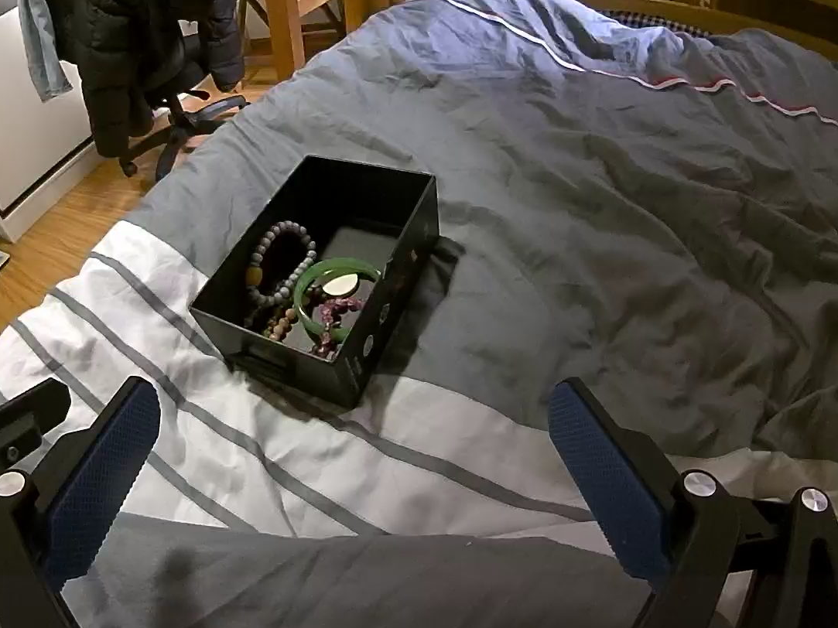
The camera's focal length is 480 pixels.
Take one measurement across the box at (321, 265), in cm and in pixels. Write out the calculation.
Real size ≈ 13.2 cm
Endpoints: (247, 229), (404, 306)
Apparent size = √((404 - 247)² + (306 - 229)²) = 175 px
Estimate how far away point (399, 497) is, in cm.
25.4
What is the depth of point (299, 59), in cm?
78.1
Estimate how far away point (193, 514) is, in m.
0.263
